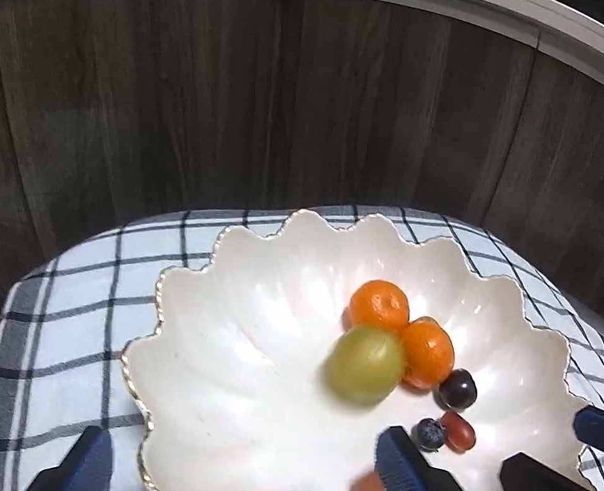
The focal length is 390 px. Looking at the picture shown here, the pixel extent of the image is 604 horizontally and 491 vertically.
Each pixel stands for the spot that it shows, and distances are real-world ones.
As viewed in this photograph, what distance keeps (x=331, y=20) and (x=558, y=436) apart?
1.901 feet

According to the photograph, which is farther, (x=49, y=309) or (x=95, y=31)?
(x=95, y=31)

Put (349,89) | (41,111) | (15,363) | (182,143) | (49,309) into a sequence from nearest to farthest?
(15,363) → (49,309) → (41,111) → (182,143) → (349,89)

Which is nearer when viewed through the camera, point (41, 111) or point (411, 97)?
point (41, 111)

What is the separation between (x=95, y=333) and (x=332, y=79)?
50.4cm

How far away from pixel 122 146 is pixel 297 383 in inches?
13.45

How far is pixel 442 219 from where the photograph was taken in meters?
0.478

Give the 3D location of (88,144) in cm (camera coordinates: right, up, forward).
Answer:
(-22.5, 12.2, 36.7)

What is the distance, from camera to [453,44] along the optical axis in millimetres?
450

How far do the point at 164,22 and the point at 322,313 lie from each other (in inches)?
14.95

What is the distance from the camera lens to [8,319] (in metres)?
0.233

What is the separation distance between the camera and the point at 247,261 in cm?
26.6

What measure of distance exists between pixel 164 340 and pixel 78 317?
0.381 feet

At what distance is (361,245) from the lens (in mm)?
306

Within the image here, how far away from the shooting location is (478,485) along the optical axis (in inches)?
7.50

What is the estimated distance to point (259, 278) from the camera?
27.0cm

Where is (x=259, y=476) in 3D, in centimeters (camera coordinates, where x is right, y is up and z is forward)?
(-2.0, -12.3, 17.9)

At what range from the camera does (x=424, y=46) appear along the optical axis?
474 mm

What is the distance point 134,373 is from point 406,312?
0.193 m

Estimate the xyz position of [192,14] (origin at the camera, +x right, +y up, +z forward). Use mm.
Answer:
(-121, 304, 415)

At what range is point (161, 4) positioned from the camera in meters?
0.368

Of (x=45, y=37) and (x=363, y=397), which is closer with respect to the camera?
(x=363, y=397)

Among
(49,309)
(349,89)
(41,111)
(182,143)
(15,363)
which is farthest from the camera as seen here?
(349,89)
